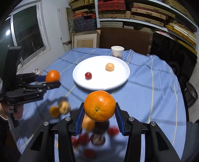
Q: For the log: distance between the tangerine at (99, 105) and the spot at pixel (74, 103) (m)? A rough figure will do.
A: 0.19 m.
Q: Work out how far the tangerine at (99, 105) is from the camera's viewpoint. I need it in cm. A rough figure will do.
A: 10 cm.
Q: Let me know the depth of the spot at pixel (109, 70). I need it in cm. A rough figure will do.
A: 36 cm.
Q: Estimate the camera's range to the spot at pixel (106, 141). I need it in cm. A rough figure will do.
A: 17 cm.
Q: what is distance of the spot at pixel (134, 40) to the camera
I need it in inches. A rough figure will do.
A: 38 in.
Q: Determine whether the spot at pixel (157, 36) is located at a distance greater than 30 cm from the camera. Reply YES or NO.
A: YES.
